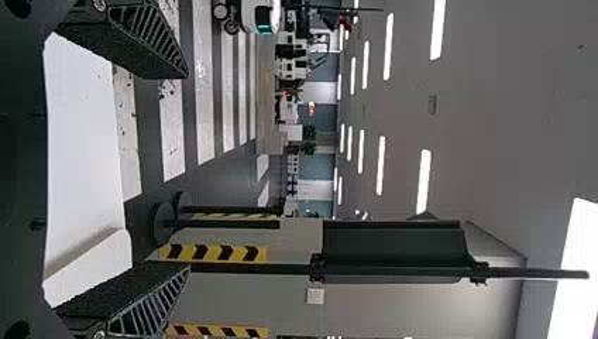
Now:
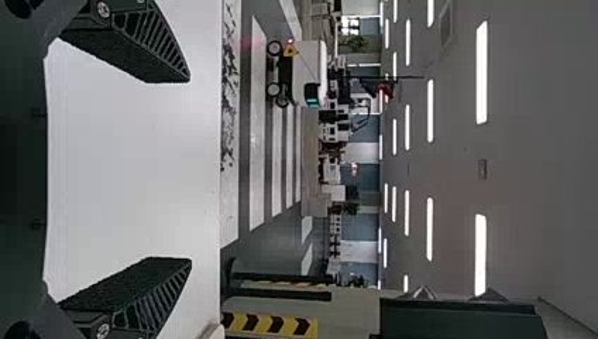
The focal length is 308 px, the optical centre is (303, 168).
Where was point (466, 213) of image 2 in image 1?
[414, 149]
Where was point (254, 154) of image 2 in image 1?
[200, 84]
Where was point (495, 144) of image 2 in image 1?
[445, 81]
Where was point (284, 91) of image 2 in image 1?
[232, 14]
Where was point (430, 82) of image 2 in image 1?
[390, 16]
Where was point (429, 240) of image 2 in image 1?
[379, 176]
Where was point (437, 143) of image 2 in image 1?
[393, 81]
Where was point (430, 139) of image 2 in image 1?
[386, 77]
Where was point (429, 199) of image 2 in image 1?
[381, 137]
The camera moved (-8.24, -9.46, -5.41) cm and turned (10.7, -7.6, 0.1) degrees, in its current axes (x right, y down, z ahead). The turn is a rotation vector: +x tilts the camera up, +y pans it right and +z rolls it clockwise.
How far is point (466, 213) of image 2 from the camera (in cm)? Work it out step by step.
Same point in image 1: (414, 149)
Lens distortion: small
Without the rotation = (414, 149) rotated by (-10.7, 7.6, -0.1) degrees = (464, 207)
Disparity in y = 207 - 213 = -6 px, too small to triangulate
Depth ≈ 437.6 cm
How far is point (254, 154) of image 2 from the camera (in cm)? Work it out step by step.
Same point in image 1: (200, 84)
Lens distortion: small
Without the rotation = (200, 84) rotated by (-10.7, 7.6, -0.1) degrees = (246, 145)
Disparity in y = 145 - 154 = -9 px, too small to triangulate
Depth ≈ 329.9 cm
